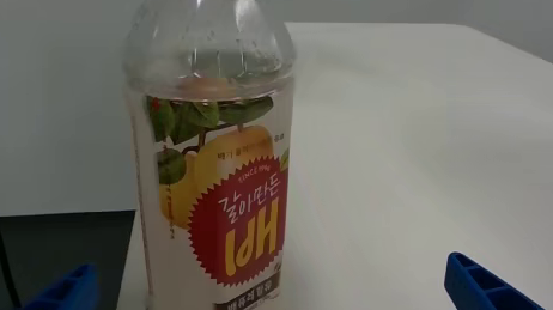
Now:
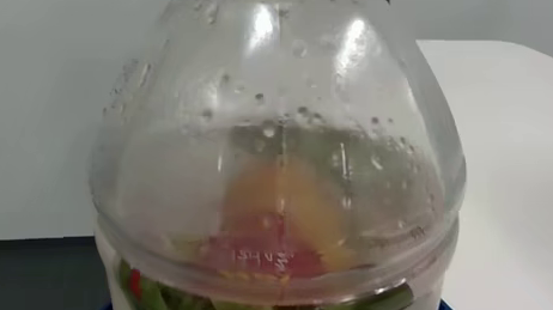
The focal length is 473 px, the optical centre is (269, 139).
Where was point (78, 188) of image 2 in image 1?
[60, 165]
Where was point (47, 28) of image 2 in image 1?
[29, 9]
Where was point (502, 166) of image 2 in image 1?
[431, 125]
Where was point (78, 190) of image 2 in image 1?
[60, 168]
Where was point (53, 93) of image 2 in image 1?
[35, 73]
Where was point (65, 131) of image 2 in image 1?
[47, 110]
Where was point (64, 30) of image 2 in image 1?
[45, 12]
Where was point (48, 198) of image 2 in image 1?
[30, 175]
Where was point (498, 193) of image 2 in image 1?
[424, 143]
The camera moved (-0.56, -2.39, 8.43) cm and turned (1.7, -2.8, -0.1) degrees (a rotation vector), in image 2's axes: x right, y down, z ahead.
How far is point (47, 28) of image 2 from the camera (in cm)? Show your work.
Same point in image 1: (29, 9)
Lens distortion: small
With the camera's turn undone = (29, 9) rotated by (-1.7, 2.8, 0.1) degrees = (59, 26)
Parallax in x = 59 - 47 = 12 px
Pixels from centre = 59 - 269 = -210 px
Depth = (focal length × move right - pixels from centre × move ahead) / parallax = (473 × (-0.56) - (-210) × 8.43) / 12 = (-264.88 - (-1770.3)) / 12 = 1505.42 / 12 = 125.5 cm
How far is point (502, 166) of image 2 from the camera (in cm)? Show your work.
Same point in image 1: (431, 125)
Lens distortion: small
With the camera's turn undone = (431, 125) rotated by (-1.7, 2.8, 0.1) degrees = (457, 139)
Parallax in x = 457 - 502 = -45 px
Pixels from centre = 457 - 269 = 188 px
Depth = (focal length × move right - pixels from centre × move ahead) / parallax = (473 × (-0.56) - 188 × 8.43) / (-45) = (-264.88 - 1584.84) / (-45) = -1849.72 / (-45) = 41.1 cm
